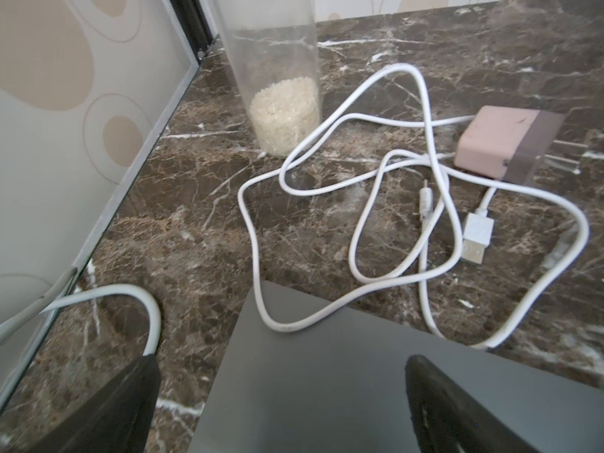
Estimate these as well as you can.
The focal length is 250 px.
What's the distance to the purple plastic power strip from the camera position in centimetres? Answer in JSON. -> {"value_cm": null}
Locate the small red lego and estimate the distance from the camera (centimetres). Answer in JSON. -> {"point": null, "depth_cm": null}
